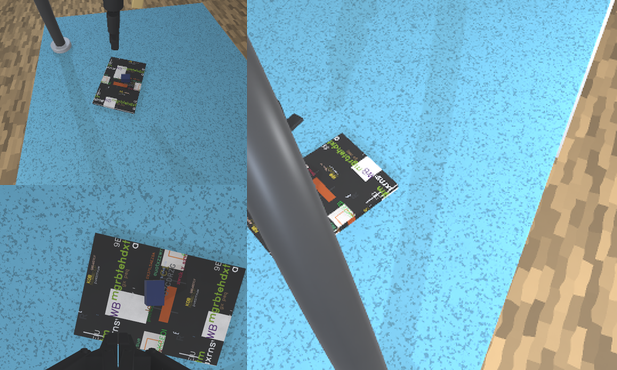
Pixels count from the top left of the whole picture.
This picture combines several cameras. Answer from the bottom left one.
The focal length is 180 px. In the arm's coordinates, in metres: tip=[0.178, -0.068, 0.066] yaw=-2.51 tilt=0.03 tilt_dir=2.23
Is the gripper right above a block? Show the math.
Block: pixel (154, 293)
Where the gripper would land: (118, 316)
Gap right in the image ≈ 0.051 m
Gap up in the image ≈ 0.039 m
Image right, in the arm's axes = (cos(yaw), sin(yaw)) = (cos(-2.51), sin(-2.51)) = (-0.807, -0.590)
Image up, in the arm's axes = (-sin(yaw), cos(yaw)) = (0.590, -0.807)
Move = gap right · image right + gap up · image up = 0.051 · (-0.807, -0.590) + 0.039 · (0.590, -0.807) = (-0.018, -0.062) m
Target = tip + move = (0.178, -0.068) + (-0.018, -0.062) = (0.160, -0.130) m
Distance to move = √((-0.018)² + (-0.062)²) = 0.065 m
Lined up (within 0.02 m)? 0.065 ≥ 0.02, so no
